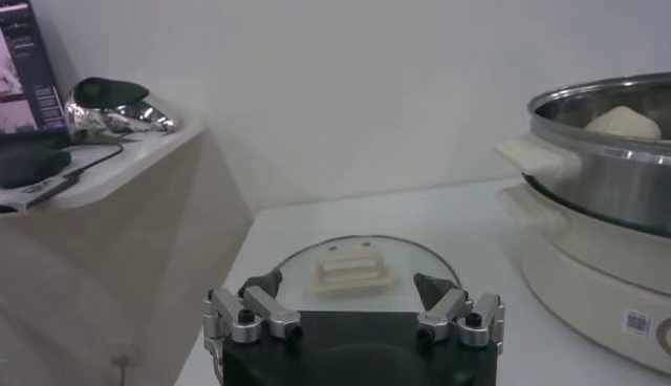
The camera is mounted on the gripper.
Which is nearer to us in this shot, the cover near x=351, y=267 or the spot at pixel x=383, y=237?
The cover near x=351, y=267, I think.
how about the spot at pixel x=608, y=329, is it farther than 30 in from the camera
nope
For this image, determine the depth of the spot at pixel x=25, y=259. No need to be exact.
It's about 0.85 m away.
